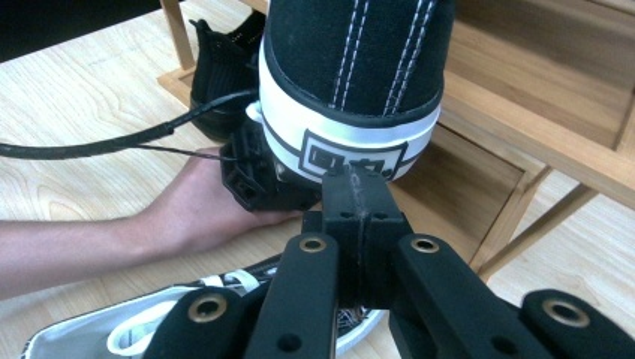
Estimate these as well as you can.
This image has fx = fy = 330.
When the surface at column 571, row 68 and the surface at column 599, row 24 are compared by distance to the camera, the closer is the surface at column 571, row 68.
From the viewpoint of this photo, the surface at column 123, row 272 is 28.9cm away.
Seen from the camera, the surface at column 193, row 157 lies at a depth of 27.6cm.
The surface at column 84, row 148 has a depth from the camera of 26.3cm.
